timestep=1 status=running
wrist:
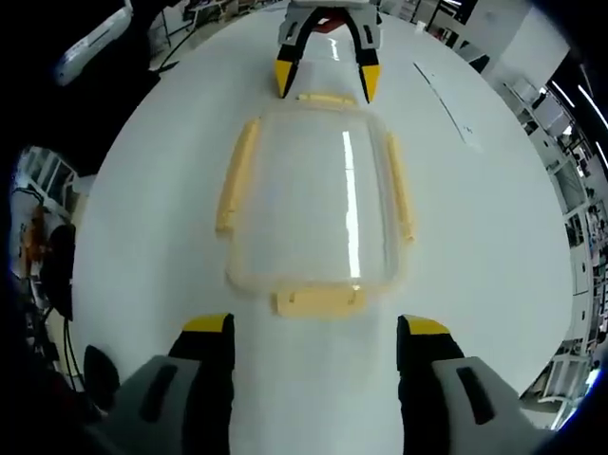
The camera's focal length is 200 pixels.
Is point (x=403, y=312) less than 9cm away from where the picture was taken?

No.

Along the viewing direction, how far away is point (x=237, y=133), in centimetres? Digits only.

18.4

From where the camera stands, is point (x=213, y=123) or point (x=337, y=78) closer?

point (x=213, y=123)

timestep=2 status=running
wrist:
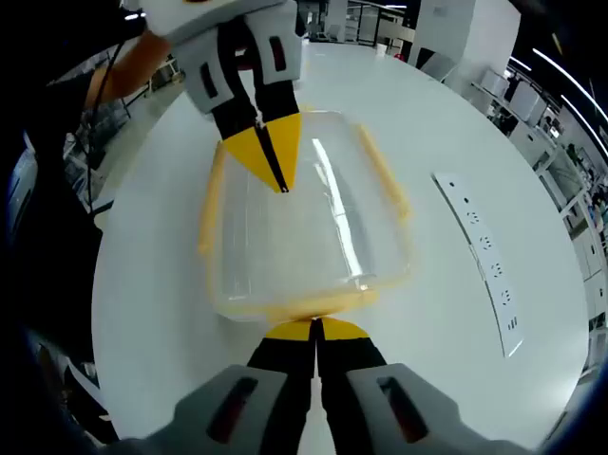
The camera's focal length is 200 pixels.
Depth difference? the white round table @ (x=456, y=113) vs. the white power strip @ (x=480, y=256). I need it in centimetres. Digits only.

23.8

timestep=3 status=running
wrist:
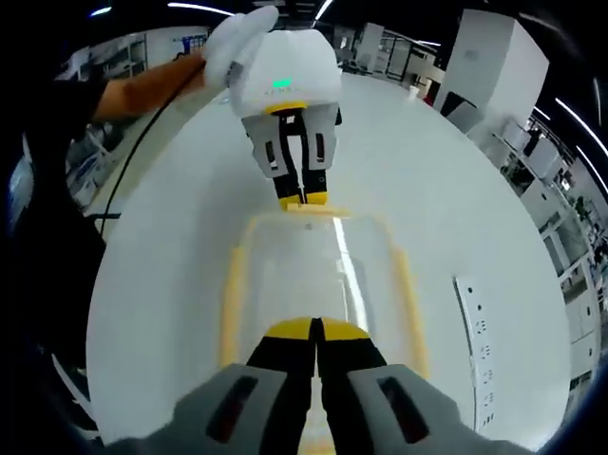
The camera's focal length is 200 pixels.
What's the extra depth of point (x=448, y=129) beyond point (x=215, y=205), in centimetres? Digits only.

43.1

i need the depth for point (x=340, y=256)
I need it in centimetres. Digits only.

25.2

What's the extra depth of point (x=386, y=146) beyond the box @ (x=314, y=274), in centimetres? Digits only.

21.5

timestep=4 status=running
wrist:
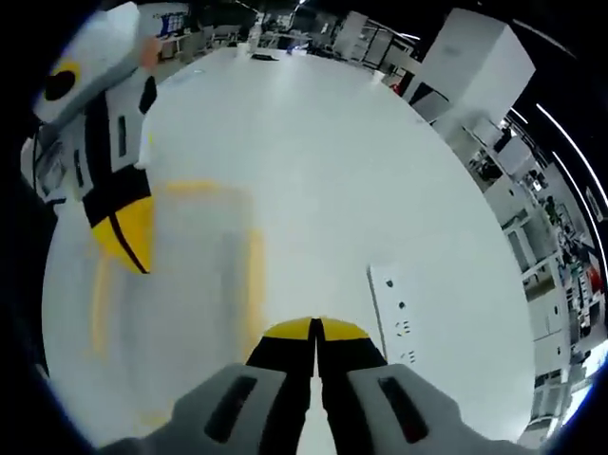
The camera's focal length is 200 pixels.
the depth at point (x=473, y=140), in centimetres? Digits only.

193.6

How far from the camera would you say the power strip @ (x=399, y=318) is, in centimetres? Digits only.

22.4

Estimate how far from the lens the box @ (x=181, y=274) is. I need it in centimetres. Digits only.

18.2

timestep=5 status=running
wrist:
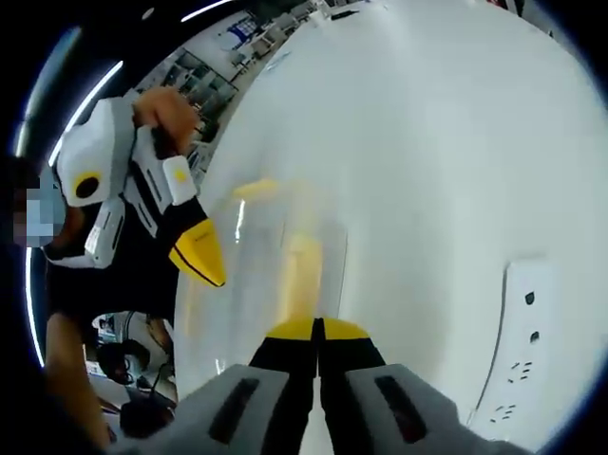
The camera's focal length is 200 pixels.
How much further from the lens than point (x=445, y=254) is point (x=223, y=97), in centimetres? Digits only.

305.0

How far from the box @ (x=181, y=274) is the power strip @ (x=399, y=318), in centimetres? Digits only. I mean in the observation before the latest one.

26.7

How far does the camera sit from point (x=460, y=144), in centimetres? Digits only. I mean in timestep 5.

15.0

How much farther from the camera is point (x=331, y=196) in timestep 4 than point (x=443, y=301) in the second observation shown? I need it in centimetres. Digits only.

12.7

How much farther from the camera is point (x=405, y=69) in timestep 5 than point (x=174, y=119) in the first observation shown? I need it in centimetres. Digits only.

3.0

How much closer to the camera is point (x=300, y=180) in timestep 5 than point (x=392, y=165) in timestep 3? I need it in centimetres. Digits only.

14.6

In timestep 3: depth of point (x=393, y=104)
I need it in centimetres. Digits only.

74.4

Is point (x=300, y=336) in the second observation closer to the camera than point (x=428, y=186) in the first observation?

Yes.

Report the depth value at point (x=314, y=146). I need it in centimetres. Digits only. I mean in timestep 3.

16.6

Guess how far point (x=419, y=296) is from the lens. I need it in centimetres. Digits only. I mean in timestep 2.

17.8

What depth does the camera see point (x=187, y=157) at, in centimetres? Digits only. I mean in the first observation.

17.0

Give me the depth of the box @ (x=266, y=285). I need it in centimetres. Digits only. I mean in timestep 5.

22.7

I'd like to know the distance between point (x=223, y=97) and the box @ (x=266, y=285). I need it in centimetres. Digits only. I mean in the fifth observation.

450.0

